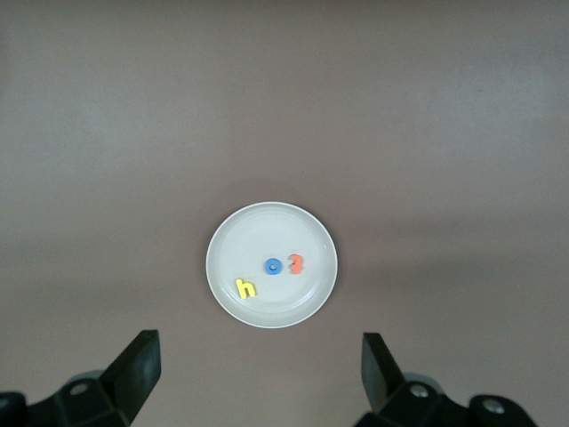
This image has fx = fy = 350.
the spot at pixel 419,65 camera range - 50.1 cm.
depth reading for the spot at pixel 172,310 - 55.5 cm.
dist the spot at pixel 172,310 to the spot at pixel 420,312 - 40.4 cm.
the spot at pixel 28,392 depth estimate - 57.5 cm.
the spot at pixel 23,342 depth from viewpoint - 56.1 cm.
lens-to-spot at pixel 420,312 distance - 56.1 cm.
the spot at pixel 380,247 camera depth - 54.3 cm.
